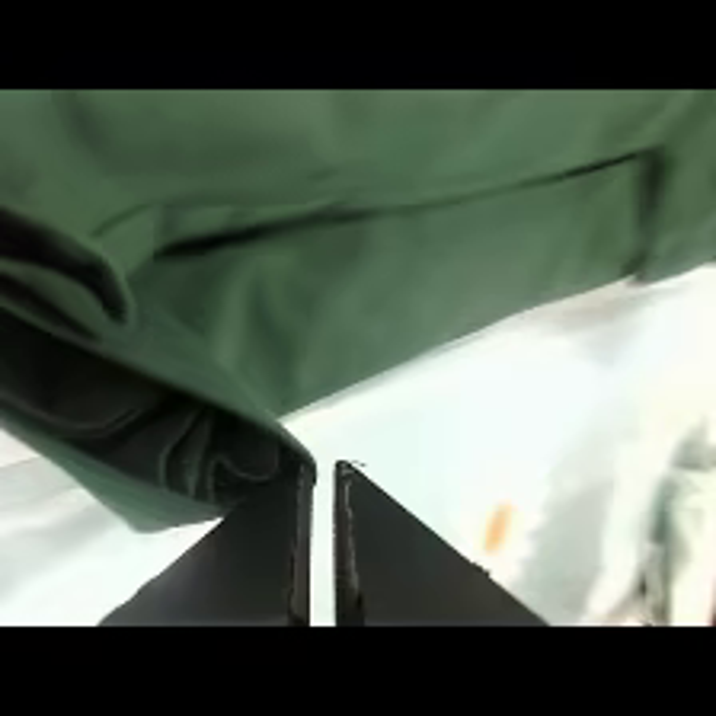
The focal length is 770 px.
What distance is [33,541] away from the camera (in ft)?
0.743

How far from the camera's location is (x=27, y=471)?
0.219 meters

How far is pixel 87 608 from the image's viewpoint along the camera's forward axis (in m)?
0.245

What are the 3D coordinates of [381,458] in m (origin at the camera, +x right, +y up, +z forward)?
(0.022, -0.041, 0.353)

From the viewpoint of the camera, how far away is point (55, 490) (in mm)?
228

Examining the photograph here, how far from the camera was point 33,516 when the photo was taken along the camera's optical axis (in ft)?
0.737

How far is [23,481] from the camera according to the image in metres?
0.219

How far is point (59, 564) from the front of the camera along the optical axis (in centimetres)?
23.5

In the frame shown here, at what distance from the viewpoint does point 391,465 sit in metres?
0.360

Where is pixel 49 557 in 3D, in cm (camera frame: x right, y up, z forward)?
(-8.6, -5.7, 23.1)

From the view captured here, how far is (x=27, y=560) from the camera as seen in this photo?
22.6 cm

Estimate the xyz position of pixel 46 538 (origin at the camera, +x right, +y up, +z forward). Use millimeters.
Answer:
(-86, -50, 229)
